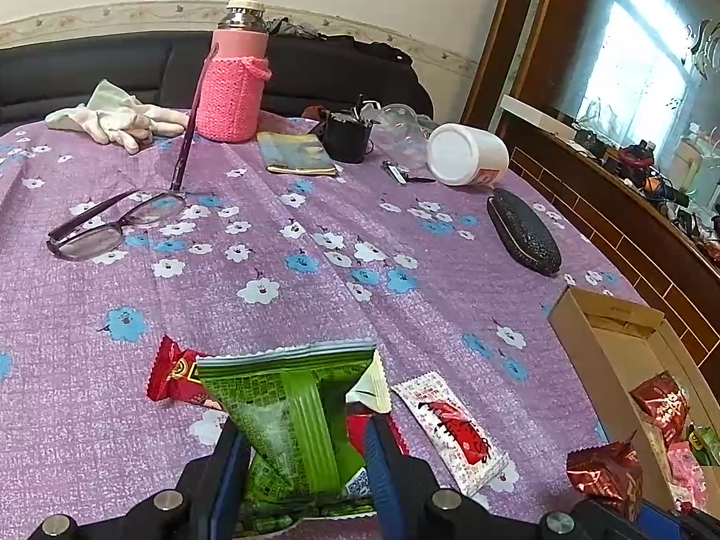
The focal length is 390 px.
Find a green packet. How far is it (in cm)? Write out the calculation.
Pixel: (283, 396)
Edges: (283, 347), (302, 511)
Size in the image = sqrt((302 - 283)^2 + (511 - 347)^2) = 165 px
Real size ≈ 4.8 cm
Distance = focal length * real size / size in the image = 390 * 4.8 / 165 = 11.3 cm
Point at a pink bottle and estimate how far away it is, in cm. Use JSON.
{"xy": [238, 71], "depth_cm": 37.4}
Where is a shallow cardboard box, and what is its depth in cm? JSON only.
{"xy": [617, 342], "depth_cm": 30.0}
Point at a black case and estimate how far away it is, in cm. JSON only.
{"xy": [527, 238], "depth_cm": 34.3}
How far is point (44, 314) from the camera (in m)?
0.19
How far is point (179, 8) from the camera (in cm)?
104.2
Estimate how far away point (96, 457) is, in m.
0.15
